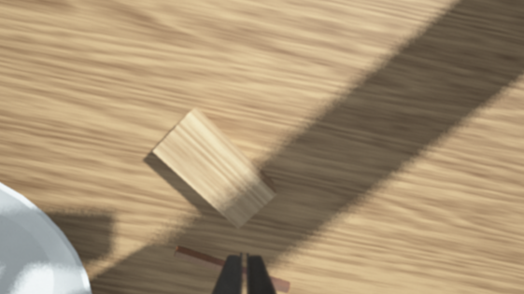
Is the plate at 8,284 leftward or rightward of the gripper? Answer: left
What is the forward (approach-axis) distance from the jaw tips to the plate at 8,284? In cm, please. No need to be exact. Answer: 8 centimetres
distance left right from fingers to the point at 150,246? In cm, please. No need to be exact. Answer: left: 6 centimetres
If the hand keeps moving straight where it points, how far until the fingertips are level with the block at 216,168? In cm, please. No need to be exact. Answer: 7 centimetres
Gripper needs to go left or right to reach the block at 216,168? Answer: left
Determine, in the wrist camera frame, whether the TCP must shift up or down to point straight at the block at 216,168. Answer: up
